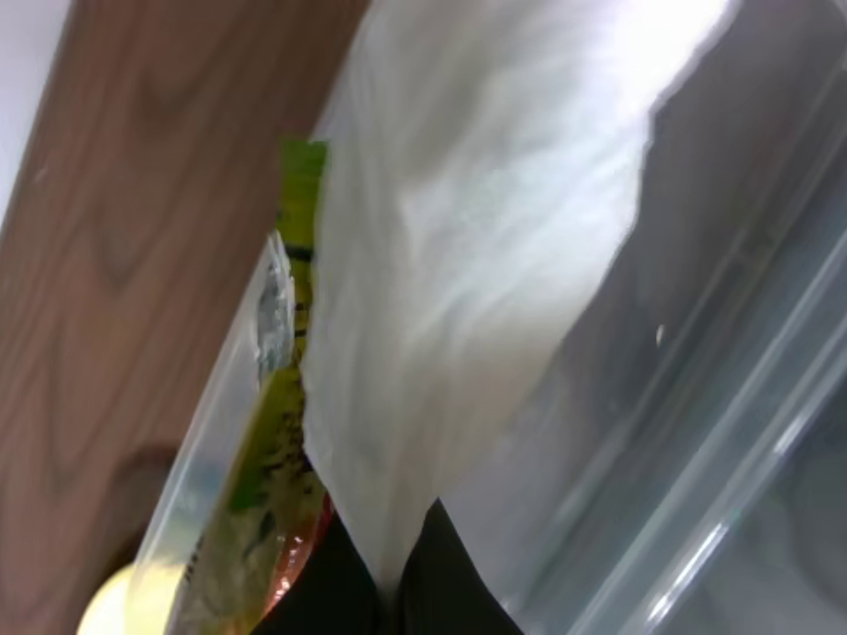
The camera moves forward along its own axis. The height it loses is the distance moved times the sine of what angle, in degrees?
72 deg
